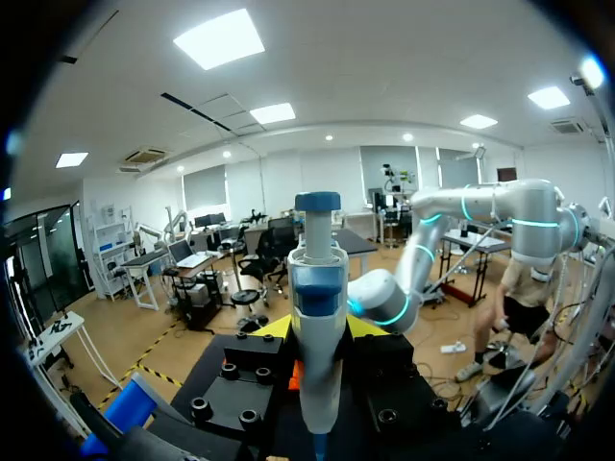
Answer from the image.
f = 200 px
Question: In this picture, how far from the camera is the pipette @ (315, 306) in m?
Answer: 0.08 m

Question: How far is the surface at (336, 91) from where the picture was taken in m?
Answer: 2.11 m

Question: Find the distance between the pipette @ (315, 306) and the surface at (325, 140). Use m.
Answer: 4.79 m

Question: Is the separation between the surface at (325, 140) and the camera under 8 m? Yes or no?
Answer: Yes

